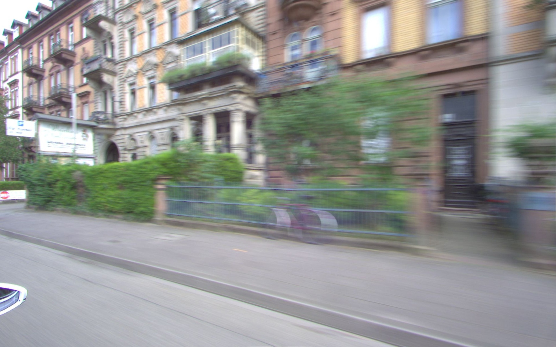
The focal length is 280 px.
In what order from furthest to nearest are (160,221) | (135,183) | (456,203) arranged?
(456,203), (135,183), (160,221)

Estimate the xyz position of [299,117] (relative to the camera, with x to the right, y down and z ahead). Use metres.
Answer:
(0.59, -1.64, 7.96)

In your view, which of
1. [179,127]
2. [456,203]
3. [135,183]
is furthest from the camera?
[179,127]

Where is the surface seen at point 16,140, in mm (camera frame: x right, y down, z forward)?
(-23686, -3326, 25771)

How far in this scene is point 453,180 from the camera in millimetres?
10092

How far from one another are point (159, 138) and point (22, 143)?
17510 millimetres

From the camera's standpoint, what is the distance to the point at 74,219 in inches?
410

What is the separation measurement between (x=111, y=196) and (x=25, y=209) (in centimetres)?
741

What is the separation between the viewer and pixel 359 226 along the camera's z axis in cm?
731

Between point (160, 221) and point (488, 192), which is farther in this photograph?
point (160, 221)

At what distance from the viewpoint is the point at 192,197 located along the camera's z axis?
8978 mm

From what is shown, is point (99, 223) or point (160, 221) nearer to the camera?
point (160, 221)

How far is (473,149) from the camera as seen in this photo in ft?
31.9

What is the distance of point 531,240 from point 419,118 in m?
2.92

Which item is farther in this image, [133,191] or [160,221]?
[133,191]

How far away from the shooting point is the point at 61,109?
85.6 feet

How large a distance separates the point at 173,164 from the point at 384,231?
6430 mm

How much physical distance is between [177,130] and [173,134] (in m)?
0.61

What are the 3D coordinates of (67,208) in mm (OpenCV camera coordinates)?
(-9099, 1225, 12264)

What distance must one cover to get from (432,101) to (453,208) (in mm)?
5945

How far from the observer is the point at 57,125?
1520cm

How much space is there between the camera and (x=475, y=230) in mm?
7019

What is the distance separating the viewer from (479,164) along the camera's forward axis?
9701mm
